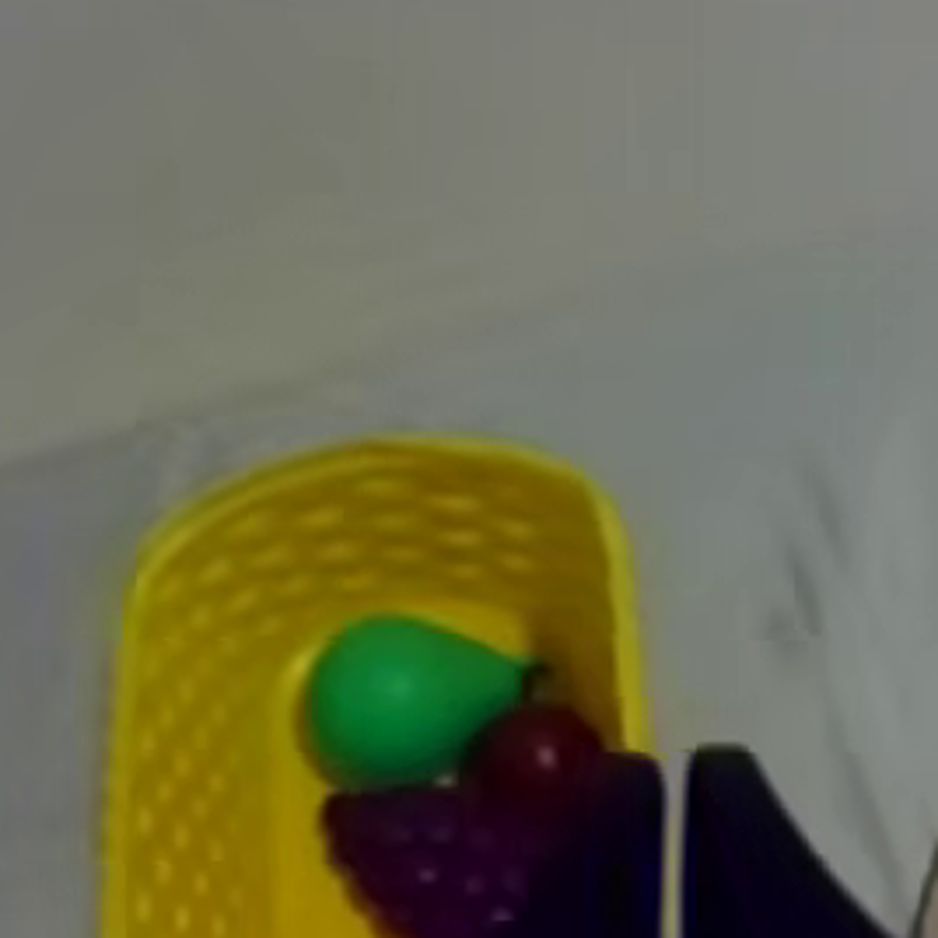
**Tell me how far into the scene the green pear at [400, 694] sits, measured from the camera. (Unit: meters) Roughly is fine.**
0.50 m

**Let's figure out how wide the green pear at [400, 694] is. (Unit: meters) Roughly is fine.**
0.08 m

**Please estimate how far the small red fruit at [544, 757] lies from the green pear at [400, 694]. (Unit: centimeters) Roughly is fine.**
6 cm

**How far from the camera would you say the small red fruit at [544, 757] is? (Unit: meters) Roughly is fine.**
0.49 m

